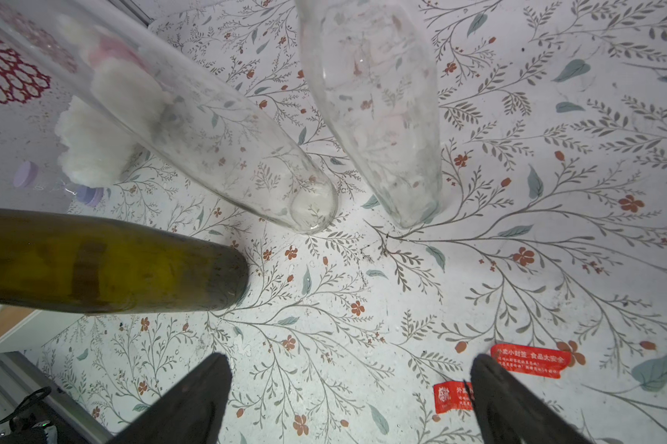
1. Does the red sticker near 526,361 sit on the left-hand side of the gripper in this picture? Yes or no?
No
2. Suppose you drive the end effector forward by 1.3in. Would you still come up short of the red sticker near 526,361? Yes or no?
Yes
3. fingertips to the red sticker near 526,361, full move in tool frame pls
5.8in right / 4.1in down / 3.3in forward
